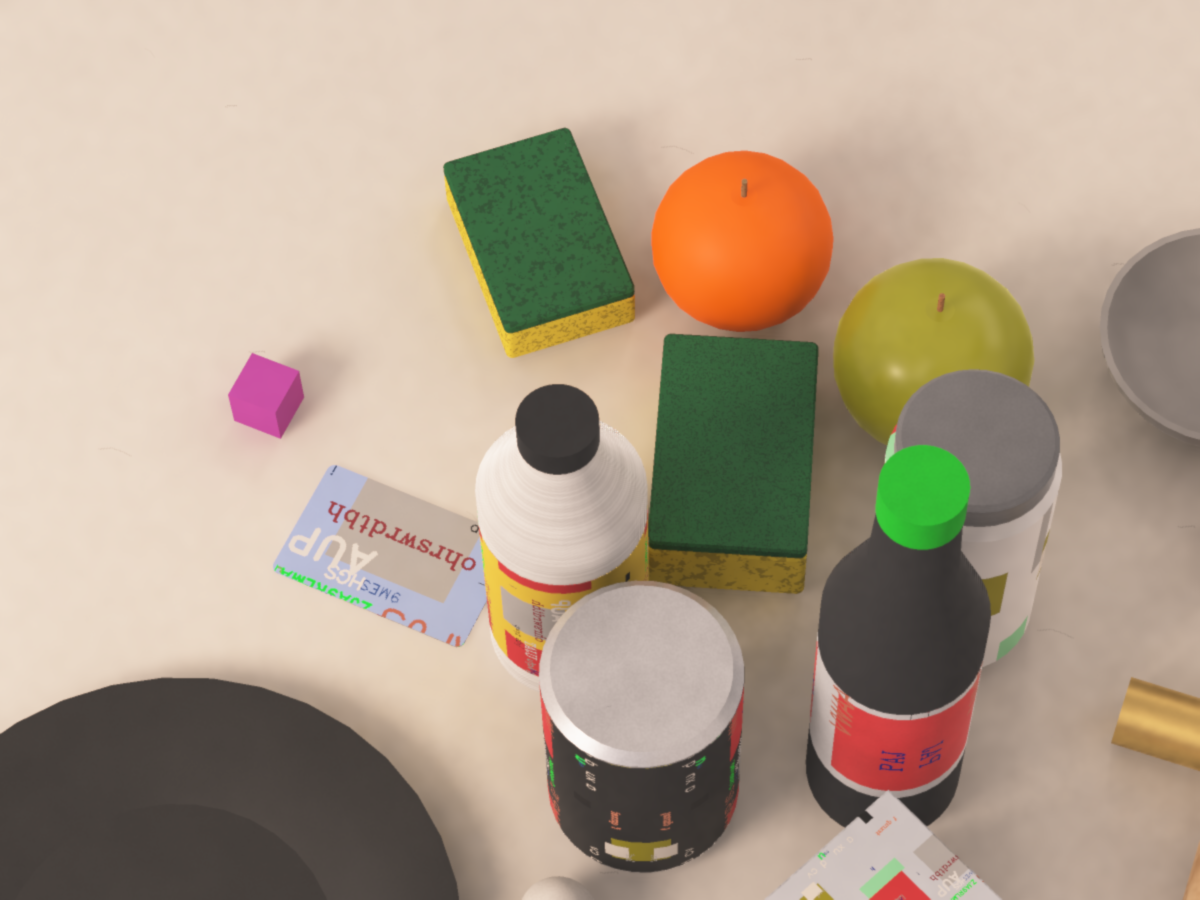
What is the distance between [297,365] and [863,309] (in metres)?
0.24

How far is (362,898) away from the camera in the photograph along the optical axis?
121.8 cm

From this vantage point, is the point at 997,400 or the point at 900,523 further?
the point at 997,400

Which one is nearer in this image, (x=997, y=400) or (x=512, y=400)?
(x=997, y=400)

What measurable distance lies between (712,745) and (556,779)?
0.254 feet

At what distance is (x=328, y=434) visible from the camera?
1.33 meters

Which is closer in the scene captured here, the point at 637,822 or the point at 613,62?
the point at 637,822

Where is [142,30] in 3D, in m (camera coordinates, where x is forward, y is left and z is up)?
(1.428, 0.204, 0.187)

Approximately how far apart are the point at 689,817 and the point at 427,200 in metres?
0.33

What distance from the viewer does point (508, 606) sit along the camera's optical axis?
121.4 cm

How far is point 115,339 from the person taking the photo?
135.1 centimetres

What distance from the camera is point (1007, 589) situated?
3.961 feet

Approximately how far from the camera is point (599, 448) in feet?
3.79

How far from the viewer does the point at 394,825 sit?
1227 millimetres

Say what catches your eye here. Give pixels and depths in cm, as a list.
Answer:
- sponge (733, 463): 127.3 cm
- card (389, 555): 129.8 cm

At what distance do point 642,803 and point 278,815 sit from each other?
0.16 meters

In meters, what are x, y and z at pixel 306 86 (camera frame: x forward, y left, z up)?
(1.412, 0.129, 0.160)

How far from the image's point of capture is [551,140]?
1.36 metres
